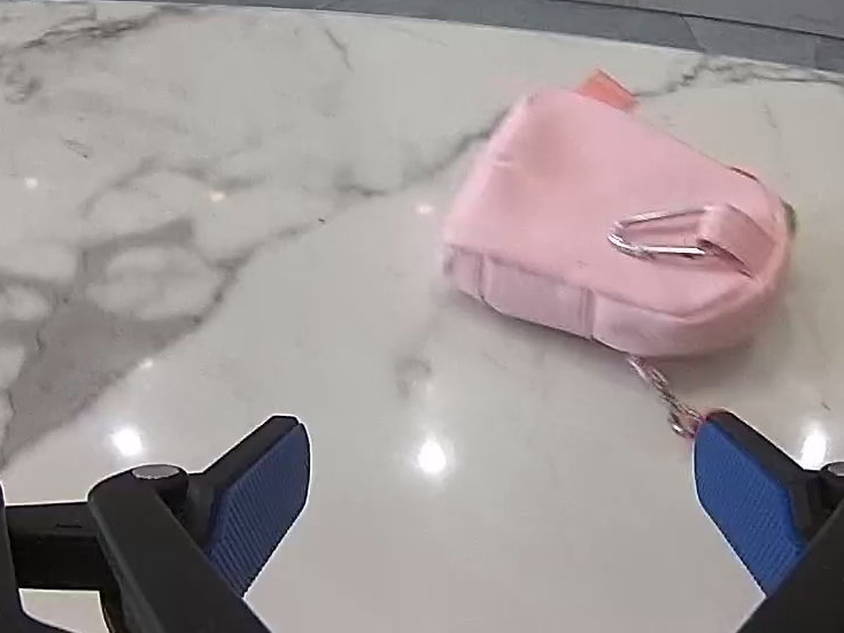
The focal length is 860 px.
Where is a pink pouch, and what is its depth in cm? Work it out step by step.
Location: (588, 224)
Endpoints: (481, 151), (760, 319)
Apparent size = sqrt((760 - 481)^2 + (319 - 151)^2) = 326 px
True size: about 12.1 cm
Distance = focal length * true size / apparent size = 860 * 12.1 / 326 = 31.9 cm
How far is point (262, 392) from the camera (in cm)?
28.0
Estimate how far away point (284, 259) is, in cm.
33.3
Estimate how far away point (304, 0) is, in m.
1.429
